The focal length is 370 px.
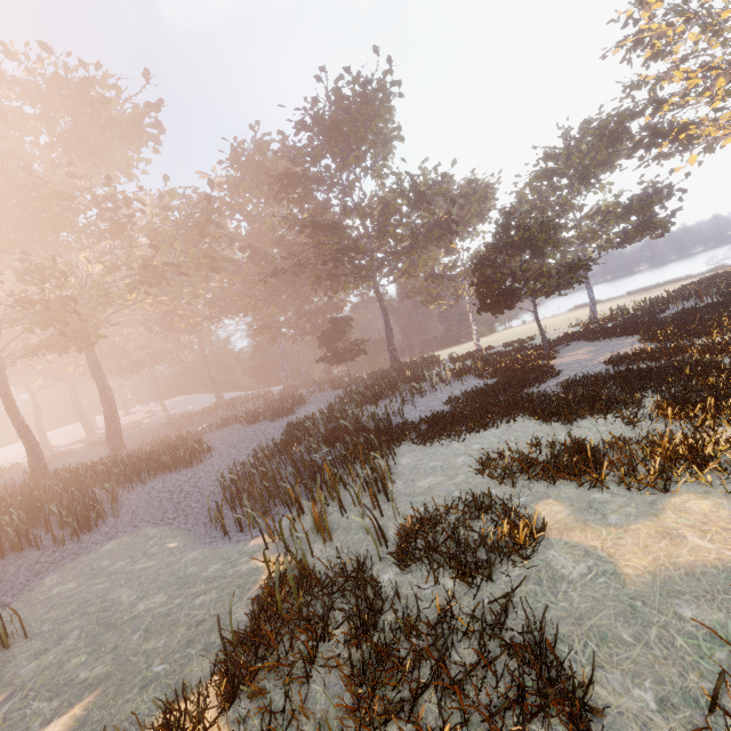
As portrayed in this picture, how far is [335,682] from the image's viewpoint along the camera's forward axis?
4.70m

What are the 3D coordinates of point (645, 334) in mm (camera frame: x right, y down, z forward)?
(14001, -1568, 18250)

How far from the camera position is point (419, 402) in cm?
2038

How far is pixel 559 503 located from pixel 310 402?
31.5 metres

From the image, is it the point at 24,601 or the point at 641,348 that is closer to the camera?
the point at 24,601

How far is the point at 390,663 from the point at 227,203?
52315 mm

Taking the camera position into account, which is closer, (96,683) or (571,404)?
(96,683)

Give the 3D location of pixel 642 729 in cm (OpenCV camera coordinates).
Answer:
(250, 329, 330)

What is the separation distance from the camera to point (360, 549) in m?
7.54

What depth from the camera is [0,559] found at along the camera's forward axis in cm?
1363

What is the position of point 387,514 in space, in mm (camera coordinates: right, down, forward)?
(529, 3540, 8680)

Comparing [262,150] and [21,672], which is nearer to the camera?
[21,672]

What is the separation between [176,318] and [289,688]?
170 feet

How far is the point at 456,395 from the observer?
1925 cm

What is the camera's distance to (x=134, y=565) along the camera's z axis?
11180mm

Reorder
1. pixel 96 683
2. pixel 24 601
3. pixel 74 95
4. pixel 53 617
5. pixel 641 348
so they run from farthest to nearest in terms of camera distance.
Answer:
pixel 74 95, pixel 641 348, pixel 24 601, pixel 53 617, pixel 96 683

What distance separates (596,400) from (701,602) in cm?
768

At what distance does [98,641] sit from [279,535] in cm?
388

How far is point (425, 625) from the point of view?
500 cm

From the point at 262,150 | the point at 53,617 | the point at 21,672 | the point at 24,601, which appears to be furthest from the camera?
the point at 262,150

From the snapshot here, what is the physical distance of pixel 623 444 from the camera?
8.21 metres

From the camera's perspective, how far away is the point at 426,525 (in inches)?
295

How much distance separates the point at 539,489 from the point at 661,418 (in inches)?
170
